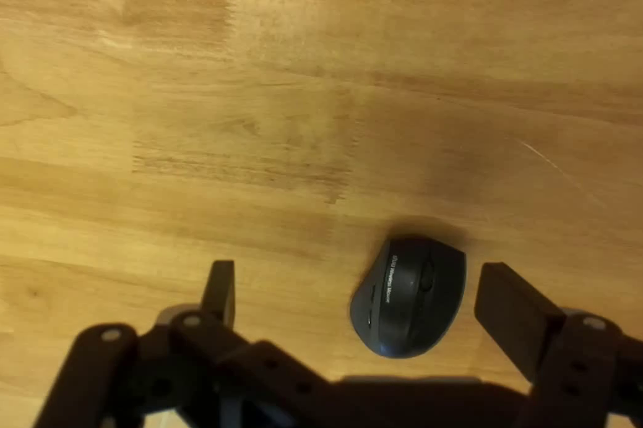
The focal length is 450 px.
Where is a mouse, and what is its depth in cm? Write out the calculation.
Position in the image: (403, 303)
Endpoints: (367, 271), (451, 322)
Apparent span = sqrt((451 - 367)^2 + (322 - 271)^2) = 98 px
Actual span ≈ 6.6 cm
Depth = focal length * actual span / apparent span = 450 * 6.6 / 98 = 30.3 cm
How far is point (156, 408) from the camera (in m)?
0.115
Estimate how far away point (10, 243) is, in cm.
32.0
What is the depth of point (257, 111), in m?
0.266
